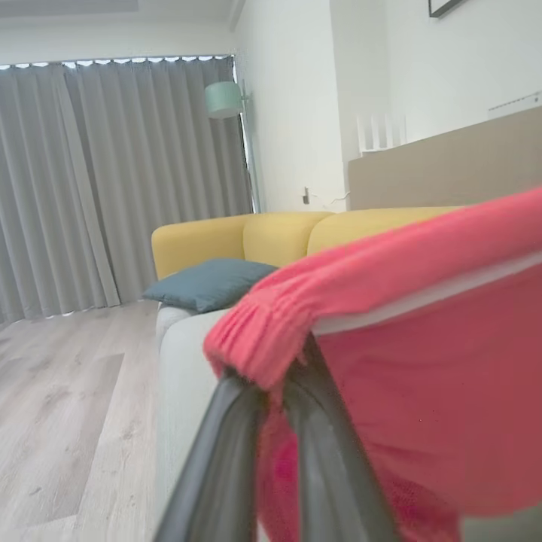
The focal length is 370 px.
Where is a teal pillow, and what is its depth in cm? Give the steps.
Location: (207, 287)
Opposite edges: (165, 304), (267, 264)
Size in the image = √((267 − 165)² + (304 − 264)²) = 110 px
Real size ≈ 48.5 cm
Depth = focal length × real size / size in the image = 370 × 48.5 / 110 = 163.1 cm
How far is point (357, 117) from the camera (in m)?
1.673
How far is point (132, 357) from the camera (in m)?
2.035
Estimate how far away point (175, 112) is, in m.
3.285
